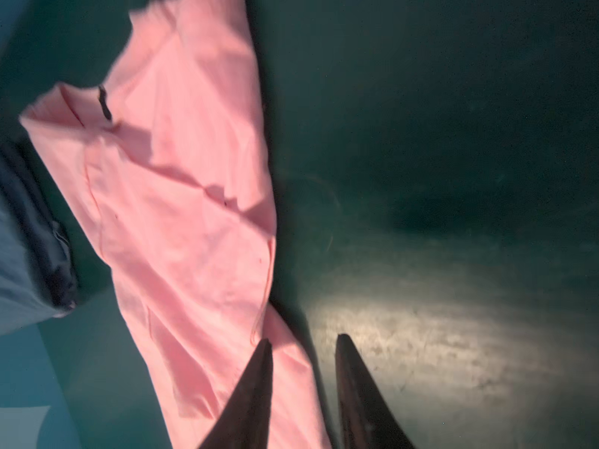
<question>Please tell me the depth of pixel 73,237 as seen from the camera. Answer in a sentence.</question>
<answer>Pixel 73,237 has a depth from the camera of 302 mm.</answer>
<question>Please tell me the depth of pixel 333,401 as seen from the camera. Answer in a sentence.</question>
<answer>Pixel 333,401 has a depth from the camera of 162 mm.</answer>
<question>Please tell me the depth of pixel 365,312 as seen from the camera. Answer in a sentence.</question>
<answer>Pixel 365,312 has a depth from the camera of 134 mm.</answer>
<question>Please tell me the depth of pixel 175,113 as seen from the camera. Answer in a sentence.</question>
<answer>Pixel 175,113 has a depth from the camera of 152 mm.</answer>
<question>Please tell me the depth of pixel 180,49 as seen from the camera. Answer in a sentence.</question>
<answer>Pixel 180,49 has a depth from the camera of 134 mm.</answer>
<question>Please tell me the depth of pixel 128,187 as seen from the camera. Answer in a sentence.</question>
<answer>Pixel 128,187 has a depth from the camera of 180 mm.</answer>
